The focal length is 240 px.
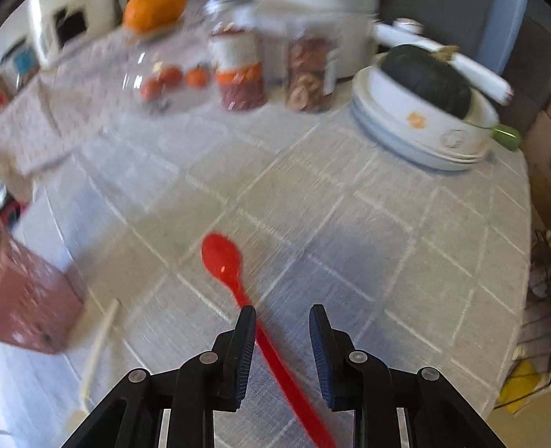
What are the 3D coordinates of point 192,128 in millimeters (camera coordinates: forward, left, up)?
(264, 100, 117)

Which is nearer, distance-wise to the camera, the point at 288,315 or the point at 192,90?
the point at 288,315

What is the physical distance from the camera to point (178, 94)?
0.318 m

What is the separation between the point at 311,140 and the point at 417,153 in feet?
0.352

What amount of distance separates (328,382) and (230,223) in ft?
0.484

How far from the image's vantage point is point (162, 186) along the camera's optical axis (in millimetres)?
219

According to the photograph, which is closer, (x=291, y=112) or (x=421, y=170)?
(x=421, y=170)

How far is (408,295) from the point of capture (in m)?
0.153

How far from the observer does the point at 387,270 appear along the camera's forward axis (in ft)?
0.539

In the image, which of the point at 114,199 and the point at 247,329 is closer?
the point at 247,329

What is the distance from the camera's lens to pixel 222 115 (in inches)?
10.66

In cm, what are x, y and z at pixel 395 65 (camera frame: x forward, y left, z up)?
(16.6, -10.6, 15.0)

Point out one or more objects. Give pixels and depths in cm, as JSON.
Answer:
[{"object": "red spoon", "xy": [270, 354], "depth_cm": 14.1}]

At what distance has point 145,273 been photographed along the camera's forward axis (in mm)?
174

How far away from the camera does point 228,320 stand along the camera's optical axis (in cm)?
15.4

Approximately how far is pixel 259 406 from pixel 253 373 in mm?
24

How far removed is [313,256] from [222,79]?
21.7 centimetres

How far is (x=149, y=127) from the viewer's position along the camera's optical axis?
0.919 feet
